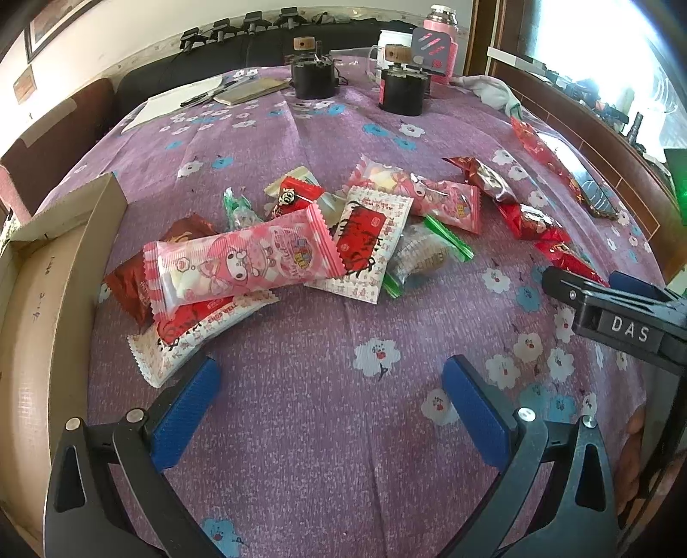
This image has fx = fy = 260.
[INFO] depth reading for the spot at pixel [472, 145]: 223 mm
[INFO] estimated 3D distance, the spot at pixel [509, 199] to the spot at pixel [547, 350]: 115 mm
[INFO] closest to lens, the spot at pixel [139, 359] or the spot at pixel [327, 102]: The spot at pixel [139, 359]
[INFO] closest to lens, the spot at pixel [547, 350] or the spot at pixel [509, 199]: The spot at pixel [547, 350]
